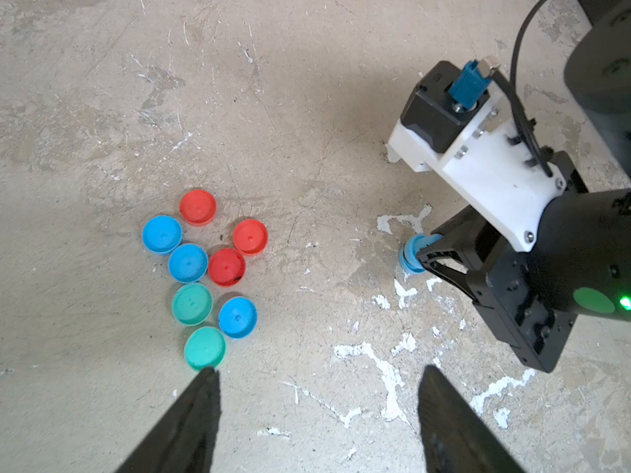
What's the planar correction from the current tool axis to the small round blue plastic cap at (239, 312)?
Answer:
6 cm to the left, then 9 cm down
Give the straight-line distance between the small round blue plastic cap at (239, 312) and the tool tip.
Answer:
15 cm
